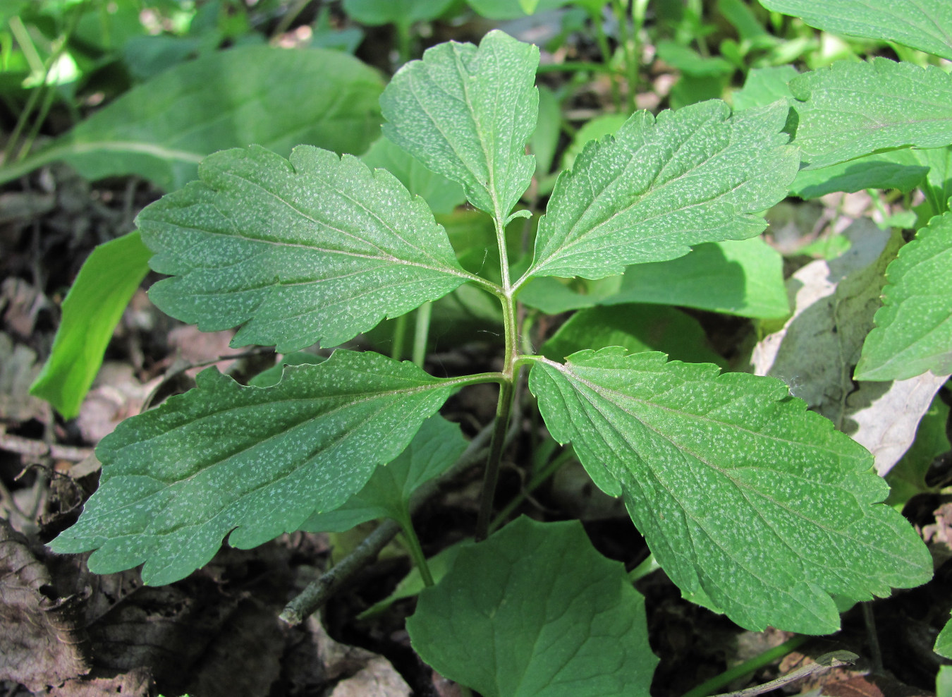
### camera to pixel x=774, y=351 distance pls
188mm

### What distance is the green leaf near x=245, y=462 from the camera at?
137mm

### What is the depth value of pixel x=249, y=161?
155mm

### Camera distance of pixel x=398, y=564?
196mm

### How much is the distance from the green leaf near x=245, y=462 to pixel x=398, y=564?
69mm

